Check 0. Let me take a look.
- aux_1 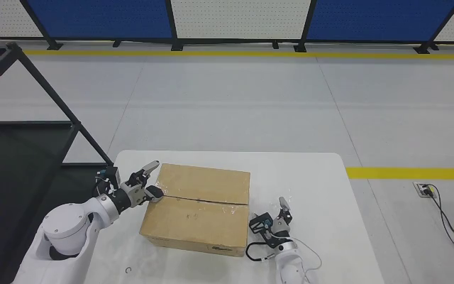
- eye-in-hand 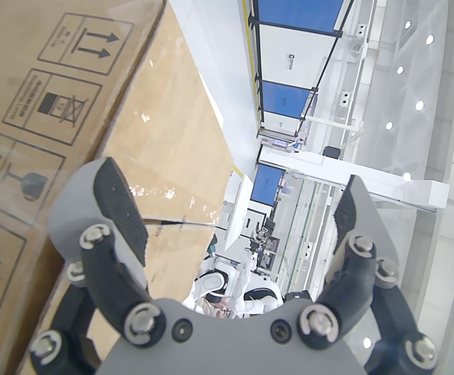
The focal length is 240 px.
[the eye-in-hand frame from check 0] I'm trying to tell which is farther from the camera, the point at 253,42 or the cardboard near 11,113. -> the point at 253,42
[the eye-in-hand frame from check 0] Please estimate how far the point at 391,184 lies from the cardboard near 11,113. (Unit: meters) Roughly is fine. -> 5.6 meters
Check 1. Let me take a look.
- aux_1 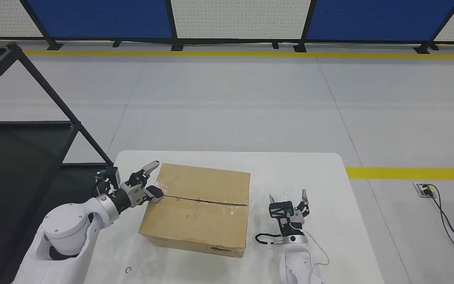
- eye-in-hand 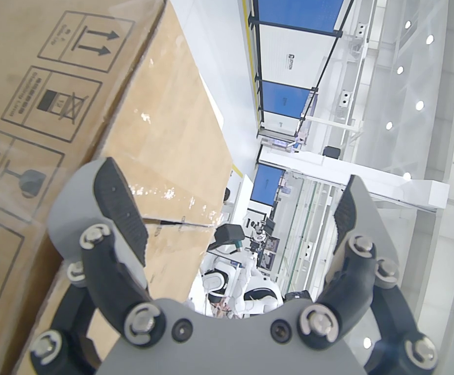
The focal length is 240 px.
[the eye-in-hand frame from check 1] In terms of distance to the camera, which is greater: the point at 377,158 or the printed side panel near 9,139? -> the point at 377,158
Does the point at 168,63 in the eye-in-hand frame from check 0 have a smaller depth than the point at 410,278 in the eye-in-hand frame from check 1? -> yes
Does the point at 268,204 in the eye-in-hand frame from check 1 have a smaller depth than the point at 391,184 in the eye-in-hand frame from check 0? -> no
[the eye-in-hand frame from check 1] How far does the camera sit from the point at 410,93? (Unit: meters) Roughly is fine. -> 4.8 meters
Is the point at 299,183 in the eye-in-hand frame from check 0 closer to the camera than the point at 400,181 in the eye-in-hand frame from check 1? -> no
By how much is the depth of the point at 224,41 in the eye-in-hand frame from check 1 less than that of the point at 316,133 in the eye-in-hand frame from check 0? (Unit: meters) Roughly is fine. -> 3.9 meters
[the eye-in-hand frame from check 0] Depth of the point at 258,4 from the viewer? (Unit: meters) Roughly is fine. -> 2.4 meters
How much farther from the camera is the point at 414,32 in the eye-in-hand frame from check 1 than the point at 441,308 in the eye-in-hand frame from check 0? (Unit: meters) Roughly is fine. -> 0.9 meters
